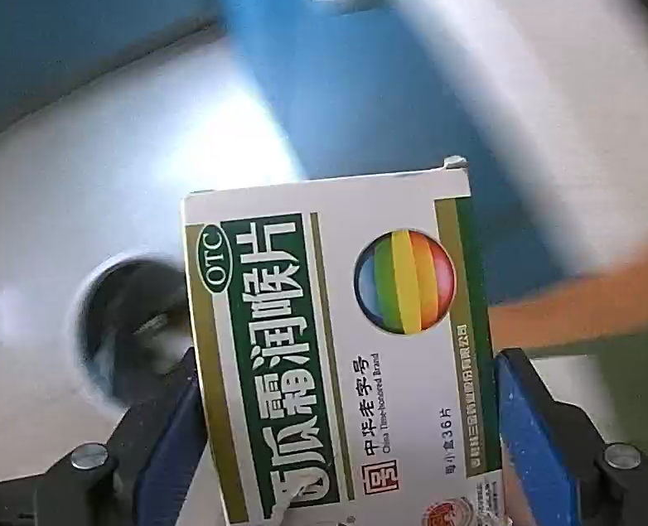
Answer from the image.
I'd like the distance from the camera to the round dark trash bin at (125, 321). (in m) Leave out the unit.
0.767
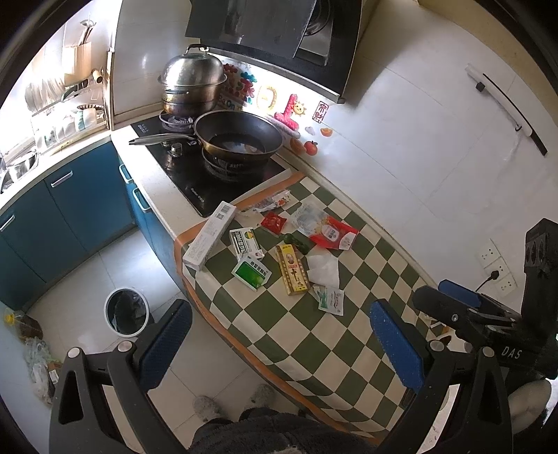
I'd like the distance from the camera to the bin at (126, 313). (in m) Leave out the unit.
0.818
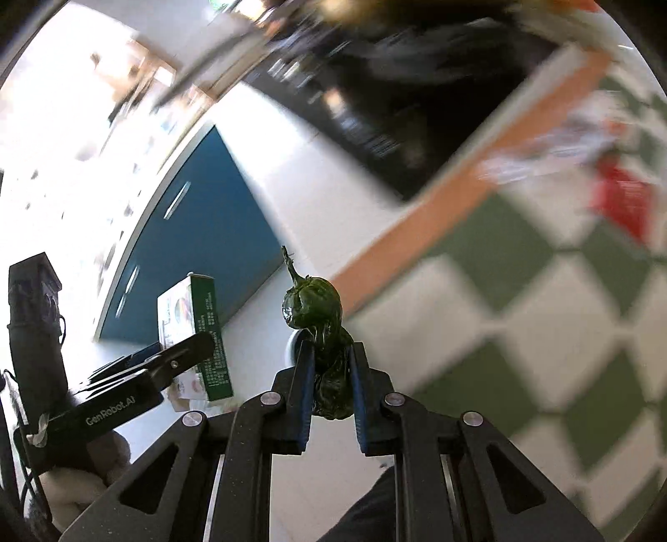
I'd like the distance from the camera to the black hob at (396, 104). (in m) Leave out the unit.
0.207
